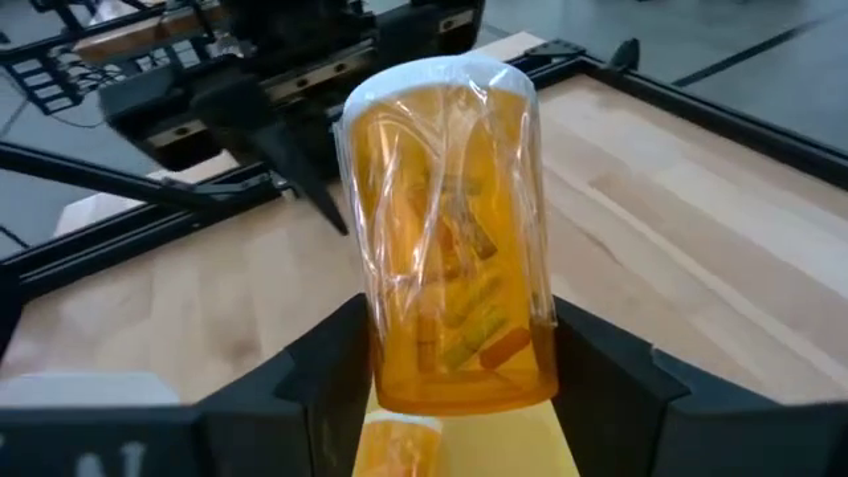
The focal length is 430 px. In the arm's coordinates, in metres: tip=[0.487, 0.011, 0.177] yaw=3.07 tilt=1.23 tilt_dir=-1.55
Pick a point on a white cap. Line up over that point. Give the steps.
White cap: pixel (431, 76)
Where the gripper would land: (464, 310)
Gap right in the picture ≈ 0.004 m
Gap up in the picture ≈ 0.019 m
Picture right, in the arm's axes = (cos(yaw), sin(yaw)) = (cos(3.07), sin(3.07)) = (-0.997, 0.072)
Picture up, in the arm's axes = (-sin(yaw), cos(yaw)) = (-0.072, -0.997)
Move = gap right × picture right + gap up × picture up = 0.004 × (-0.997, 0.072) + 0.019 × (-0.072, -0.997) = (-0.005, -0.019) m
New position = tip + move = (0.487, 0.011) + (-0.005, -0.019) = (0.482, -0.008) m
Length of the move = √((-0.005)² + (-0.019)²) = 0.01965 m
Already lined up (within 0.02 m)? 0.01965 < 0.02, so yes
